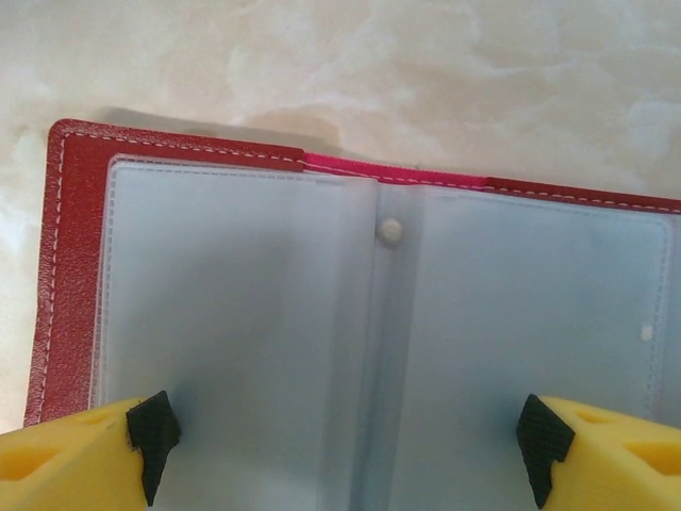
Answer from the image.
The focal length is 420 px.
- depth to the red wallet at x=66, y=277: 101mm
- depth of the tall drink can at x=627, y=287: Tall drink can not visible
